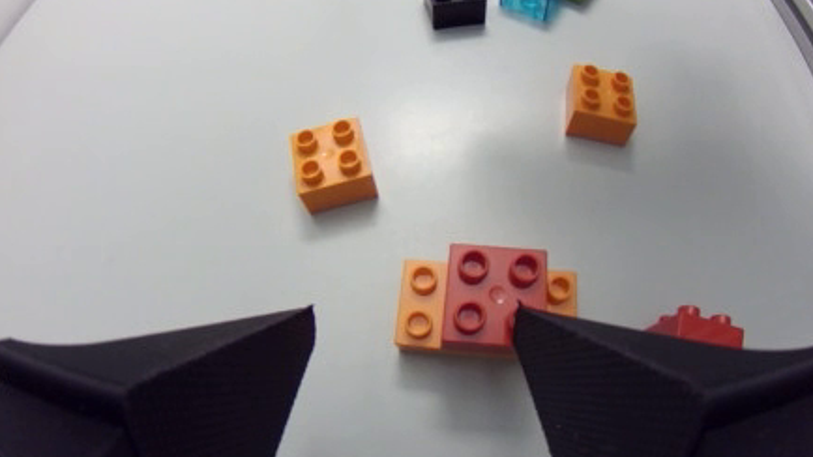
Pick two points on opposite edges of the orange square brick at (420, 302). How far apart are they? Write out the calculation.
Actual size ≈ 3.1 cm
Opposite edges: (417, 350), (423, 260)
Size in the image = √((423 - 417)² + (350 - 260)²) = 90 px
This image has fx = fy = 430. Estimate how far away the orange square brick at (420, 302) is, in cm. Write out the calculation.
Distance = focal length · actual size / size in the image = 430 · 3.1 / 90 = 14.8 cm
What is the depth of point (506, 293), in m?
0.125
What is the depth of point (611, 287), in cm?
15.9
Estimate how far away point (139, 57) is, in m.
0.248
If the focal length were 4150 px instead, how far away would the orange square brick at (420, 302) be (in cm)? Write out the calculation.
Distance = focal length · actual size / size in the image = 4150 · 3.1 / 90 = 142.9 cm
